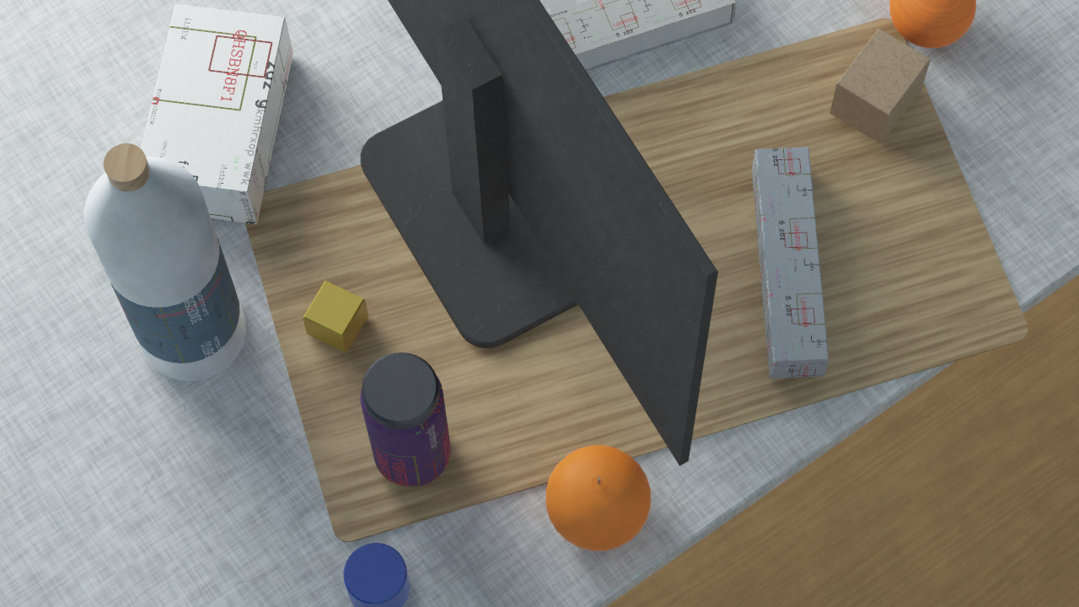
| pixel (830, 454) depth (from camera) | 2.64m. |
| the cube seen at (335, 316) camera range | 1.81m. |
| estimated depth of the cylinder seen at (376, 577) | 1.73m. |
| farther object (pixel (171, 201) | pixel (213, 201)) | Pixel (213, 201). |
| measured depth of pixel (384, 575) | 1.73m. |
| pixel (626, 472) distance to camera | 1.73m. |
